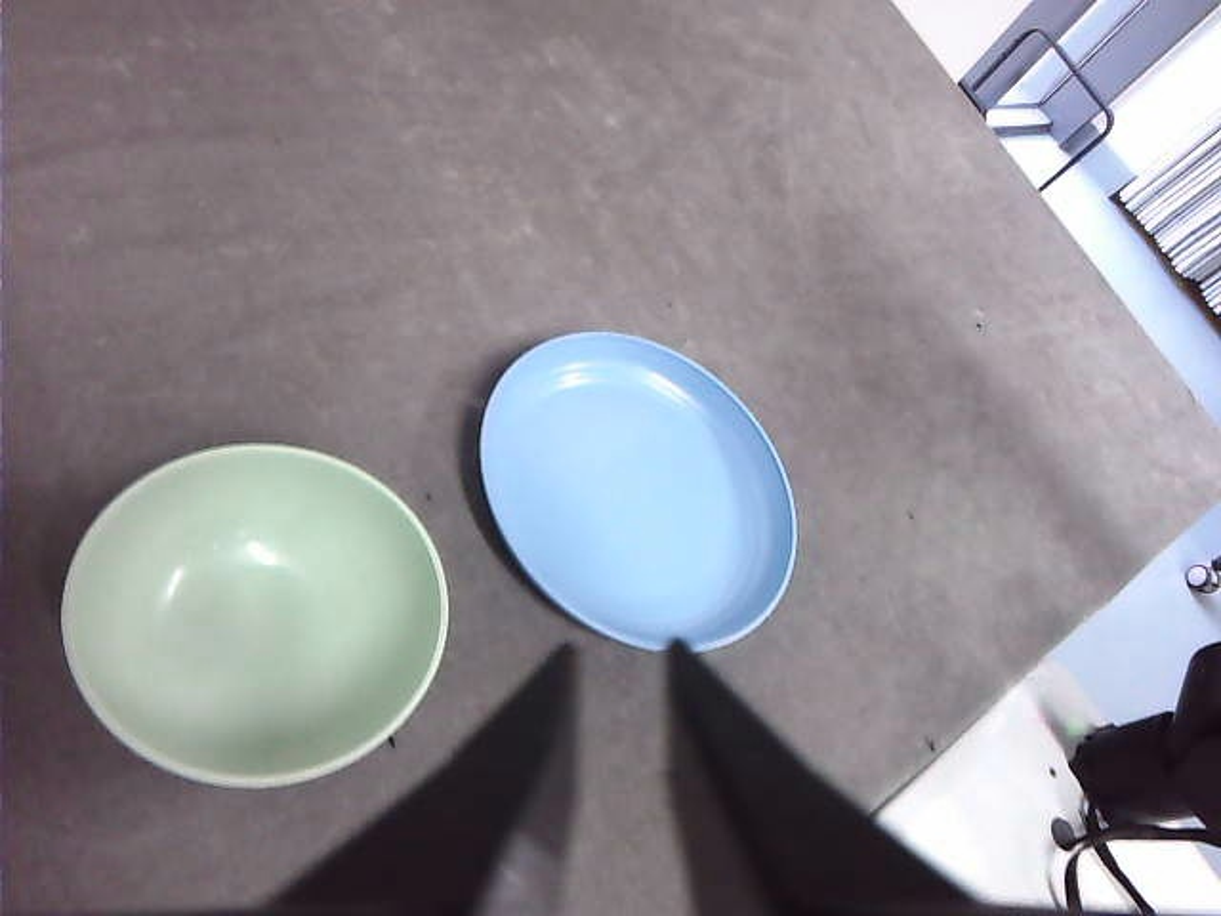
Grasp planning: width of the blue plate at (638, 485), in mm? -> That'd be about 197 millimeters.
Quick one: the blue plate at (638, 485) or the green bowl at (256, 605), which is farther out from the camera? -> Looks like the blue plate.
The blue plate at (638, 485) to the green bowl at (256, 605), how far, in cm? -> Just about 22 centimeters.
